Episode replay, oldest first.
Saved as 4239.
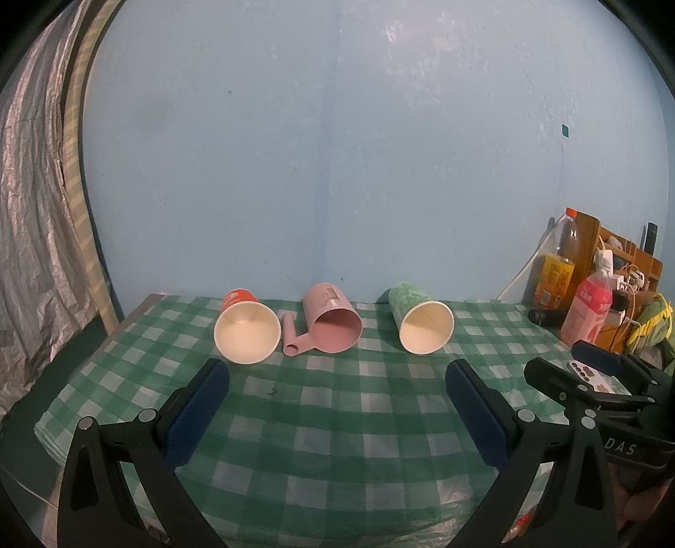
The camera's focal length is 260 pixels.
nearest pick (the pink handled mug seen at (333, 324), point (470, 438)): Point (470, 438)
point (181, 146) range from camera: 14.2 inches
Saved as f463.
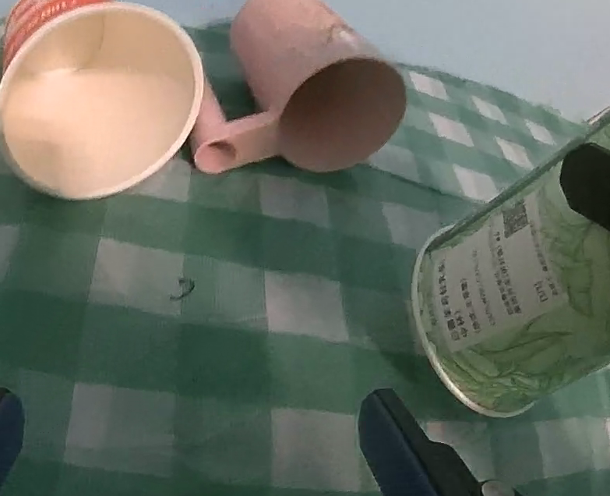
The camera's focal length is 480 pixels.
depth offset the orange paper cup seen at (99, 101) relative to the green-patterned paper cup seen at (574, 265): 2.9 inches
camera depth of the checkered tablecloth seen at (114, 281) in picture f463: 6.9 inches
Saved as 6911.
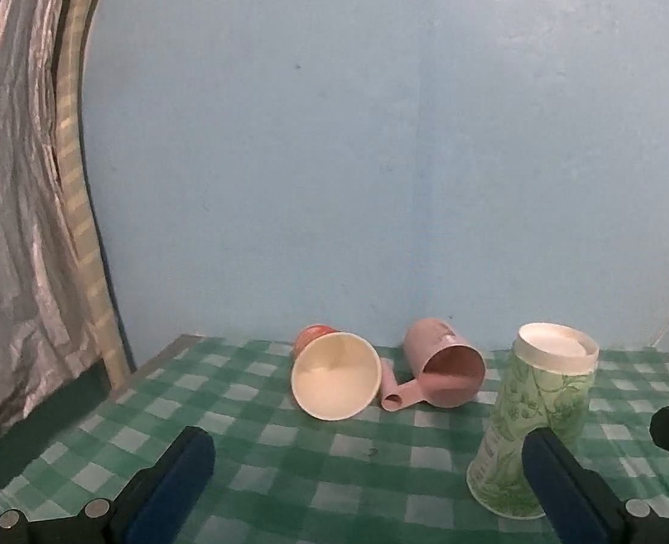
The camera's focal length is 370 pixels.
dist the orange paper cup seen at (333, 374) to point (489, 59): 17.8 inches
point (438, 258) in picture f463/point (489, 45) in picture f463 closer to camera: Point (438, 258) in picture f463
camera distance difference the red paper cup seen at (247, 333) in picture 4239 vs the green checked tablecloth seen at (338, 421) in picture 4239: 3.7 inches
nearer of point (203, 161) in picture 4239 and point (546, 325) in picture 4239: Point (203, 161) in picture 4239
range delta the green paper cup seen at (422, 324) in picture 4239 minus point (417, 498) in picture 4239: 9.3 inches
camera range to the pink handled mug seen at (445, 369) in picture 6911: 15.7 inches
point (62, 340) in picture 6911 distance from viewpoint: 18.3 inches
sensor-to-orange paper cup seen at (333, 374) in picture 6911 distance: 14.9 inches
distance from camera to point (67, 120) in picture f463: 7.7 inches
